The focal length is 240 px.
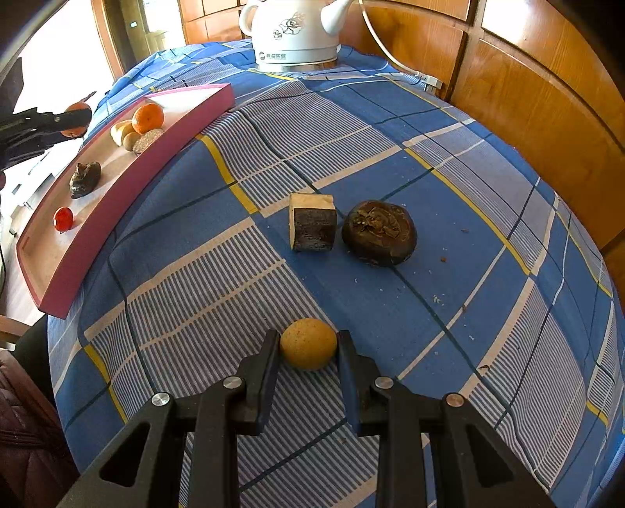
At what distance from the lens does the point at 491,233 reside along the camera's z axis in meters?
0.16

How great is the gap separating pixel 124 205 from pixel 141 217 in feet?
0.14

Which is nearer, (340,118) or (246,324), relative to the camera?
(246,324)

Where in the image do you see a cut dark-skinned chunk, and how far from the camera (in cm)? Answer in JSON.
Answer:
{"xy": [312, 226], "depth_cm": 12.2}

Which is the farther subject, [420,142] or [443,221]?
[420,142]

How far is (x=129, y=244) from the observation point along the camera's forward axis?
0.13m

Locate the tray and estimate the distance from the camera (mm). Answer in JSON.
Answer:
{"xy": [116, 195], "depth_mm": 140}

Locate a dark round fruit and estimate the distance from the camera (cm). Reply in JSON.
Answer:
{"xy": [379, 232], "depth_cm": 12.8}

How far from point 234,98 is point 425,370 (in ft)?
1.07

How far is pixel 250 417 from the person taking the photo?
0.213 feet

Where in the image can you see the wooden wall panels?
(527, 97)

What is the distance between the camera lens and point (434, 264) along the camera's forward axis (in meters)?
0.14

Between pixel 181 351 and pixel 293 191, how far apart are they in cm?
12.9

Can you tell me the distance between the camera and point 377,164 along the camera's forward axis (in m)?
0.18

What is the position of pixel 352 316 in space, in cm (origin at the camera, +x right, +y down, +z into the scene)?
(2.5, 2.4, 12.9)

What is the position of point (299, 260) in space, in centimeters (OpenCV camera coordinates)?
(-0.5, -0.7, 14.3)

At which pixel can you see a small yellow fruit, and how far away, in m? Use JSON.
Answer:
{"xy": [308, 344], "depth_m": 0.103}

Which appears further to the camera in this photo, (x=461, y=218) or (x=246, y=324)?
(x=461, y=218)

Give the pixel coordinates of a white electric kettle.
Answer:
(293, 31)

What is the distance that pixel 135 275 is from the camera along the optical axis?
0.13 metres

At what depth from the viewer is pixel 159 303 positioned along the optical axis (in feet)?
0.41

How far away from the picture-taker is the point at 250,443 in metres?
0.10

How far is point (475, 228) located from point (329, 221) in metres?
0.13
